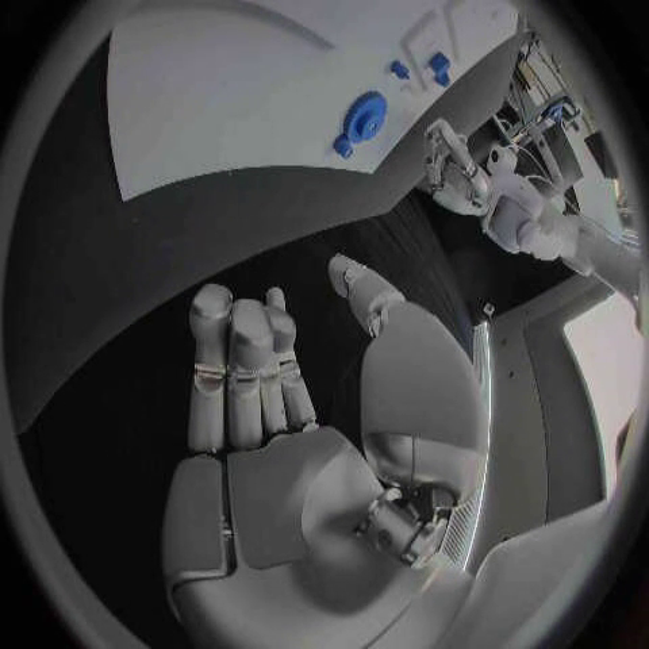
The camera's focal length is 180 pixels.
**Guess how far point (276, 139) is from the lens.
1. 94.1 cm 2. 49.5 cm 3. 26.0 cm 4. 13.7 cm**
4

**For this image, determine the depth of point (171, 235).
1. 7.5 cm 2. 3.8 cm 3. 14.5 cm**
3

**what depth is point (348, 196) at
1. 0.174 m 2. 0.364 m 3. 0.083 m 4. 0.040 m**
2

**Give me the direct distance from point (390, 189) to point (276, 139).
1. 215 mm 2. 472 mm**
2

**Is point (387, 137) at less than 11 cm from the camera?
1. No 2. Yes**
1

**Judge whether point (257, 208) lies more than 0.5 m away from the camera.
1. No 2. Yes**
1

